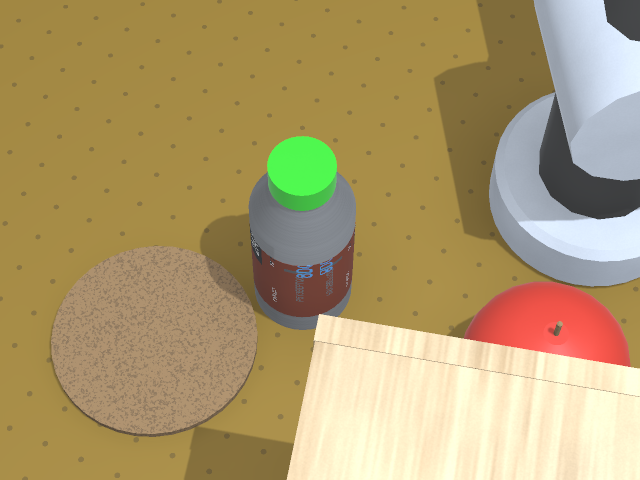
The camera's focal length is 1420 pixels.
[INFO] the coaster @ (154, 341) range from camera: 69.2 centimeters
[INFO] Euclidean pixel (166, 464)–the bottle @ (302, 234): 13.3 centimeters
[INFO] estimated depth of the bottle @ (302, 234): 62.3 centimeters
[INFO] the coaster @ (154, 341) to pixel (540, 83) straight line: 25.4 centimeters
